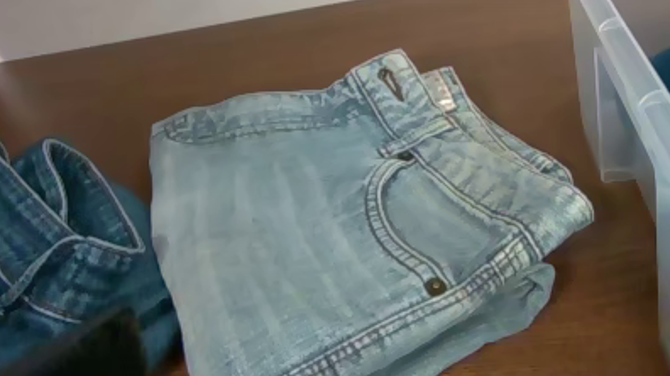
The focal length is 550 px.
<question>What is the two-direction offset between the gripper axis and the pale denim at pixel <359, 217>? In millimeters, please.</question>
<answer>Aligning the claw with the pale denim at pixel <359, 217> in the gripper's frame takes 31 mm to the left and 101 mm down.</answer>
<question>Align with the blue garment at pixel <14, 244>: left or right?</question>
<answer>Confirmed: left.</answer>
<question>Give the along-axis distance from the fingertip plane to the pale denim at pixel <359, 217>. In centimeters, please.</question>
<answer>Approximately 18.2 cm.</answer>
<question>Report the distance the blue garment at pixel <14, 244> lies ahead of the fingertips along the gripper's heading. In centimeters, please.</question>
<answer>About 17.1 cm.</answer>
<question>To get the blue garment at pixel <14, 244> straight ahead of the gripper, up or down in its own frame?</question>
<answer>In the gripper's own frame, the vertical direction toward the blue garment at pixel <14, 244> is down.</answer>
